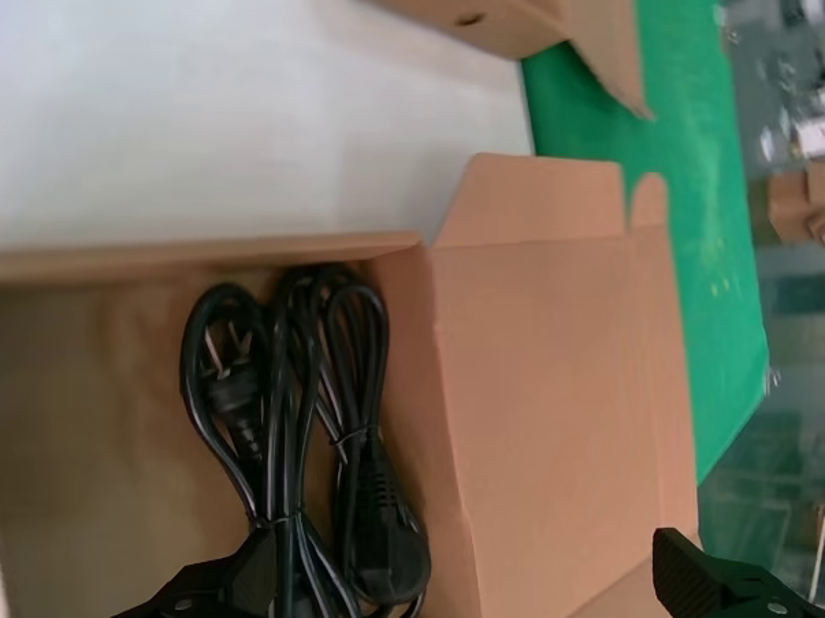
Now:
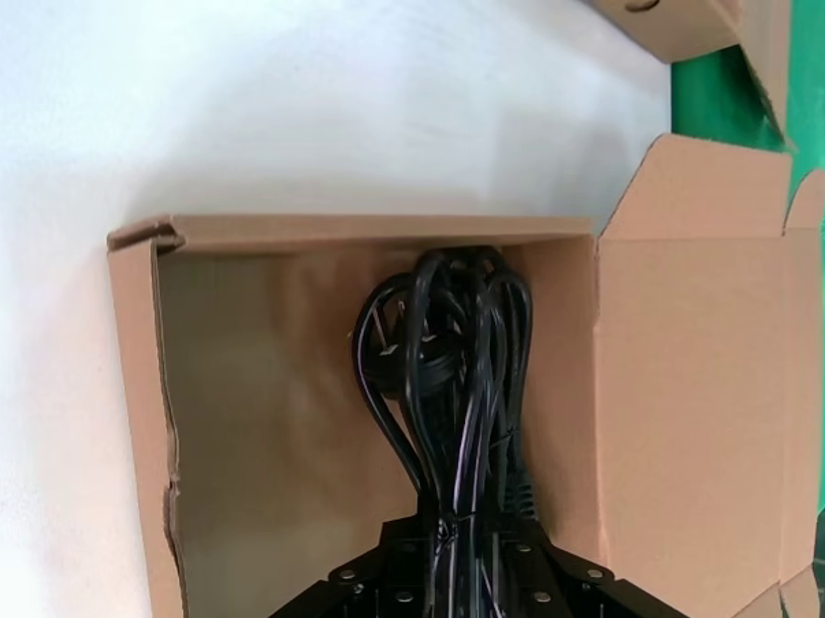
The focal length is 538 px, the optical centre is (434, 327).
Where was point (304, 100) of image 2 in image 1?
[145, 166]
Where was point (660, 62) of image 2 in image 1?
[507, 60]
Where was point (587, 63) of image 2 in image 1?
[429, 76]
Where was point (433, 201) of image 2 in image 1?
[289, 231]
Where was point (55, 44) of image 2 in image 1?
out of view
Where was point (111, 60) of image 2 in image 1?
out of view
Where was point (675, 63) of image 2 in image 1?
[522, 59]
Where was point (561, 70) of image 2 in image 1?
[403, 88]
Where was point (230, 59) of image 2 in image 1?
[66, 144]
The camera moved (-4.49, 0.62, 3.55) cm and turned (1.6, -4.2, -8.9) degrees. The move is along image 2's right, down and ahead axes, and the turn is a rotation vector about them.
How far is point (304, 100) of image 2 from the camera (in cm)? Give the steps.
Match in image 1: (145, 166)
Lens distortion: small
With the camera's turn undone = (145, 166) rotated by (-1.6, 4.2, 8.9) degrees = (222, 149)
Shift in x = 222 - 304 = -82 px
Pixels from centre = 222 - 434 = -212 px
Depth = (focal length * move right - pixels from centre * move ahead) / shift = (538 * (-4.49) - (-212) * 3.55) / (-82) = (-2415.62 - (-752.6)) / (-82) = -1663.02 / (-82) = 20.3 cm
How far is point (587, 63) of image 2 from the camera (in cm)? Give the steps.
Match in image 1: (429, 76)
Lens distortion: small
With the camera's turn undone = (429, 76) rotated by (-1.6, 4.2, 8.9) degrees = (506, 98)
Shift in x = 506 - 587 = -81 px
Pixels from centre = 506 - 434 = 72 px
Depth = (focal length * move right - pixels from centre * move ahead) / shift = (538 * (-4.49) - 72 * 3.55) / (-81) = (-2415.62 - 255.6) / (-81) = -2671.22 / (-81) = 33.0 cm
